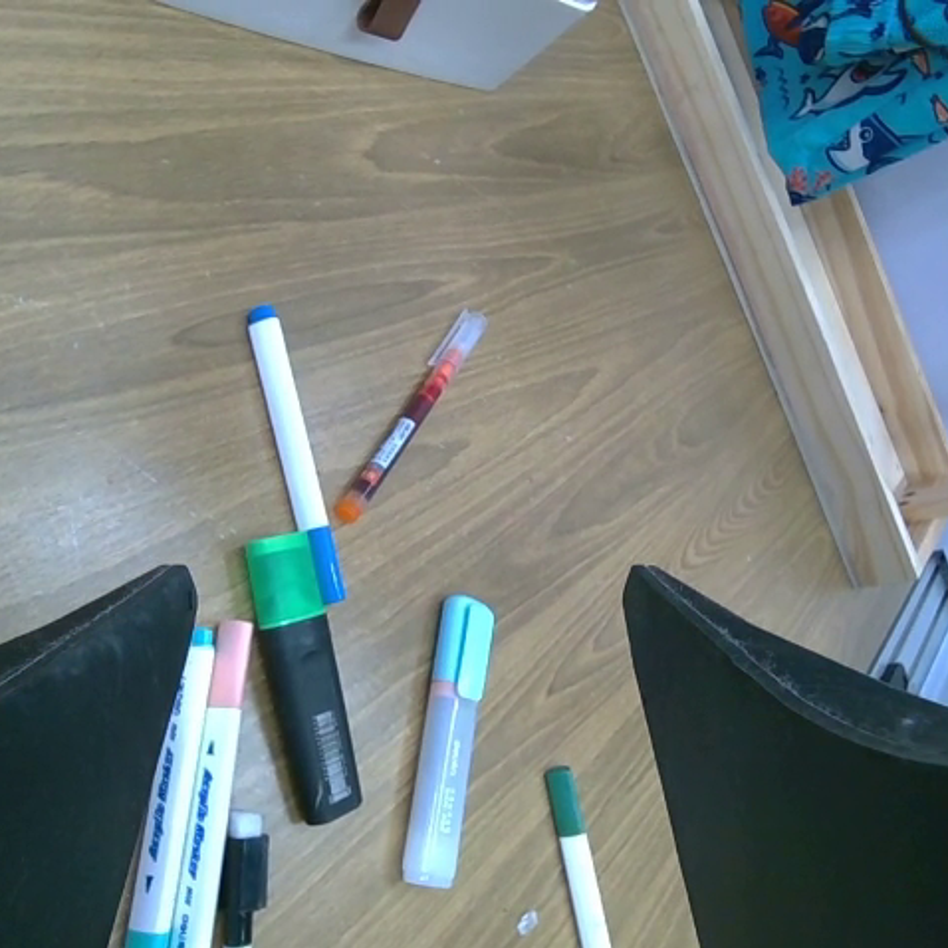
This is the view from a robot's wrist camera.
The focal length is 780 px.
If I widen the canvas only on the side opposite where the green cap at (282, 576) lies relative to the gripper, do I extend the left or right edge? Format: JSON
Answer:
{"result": "right"}
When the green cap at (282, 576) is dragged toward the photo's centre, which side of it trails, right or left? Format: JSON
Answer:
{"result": "left"}
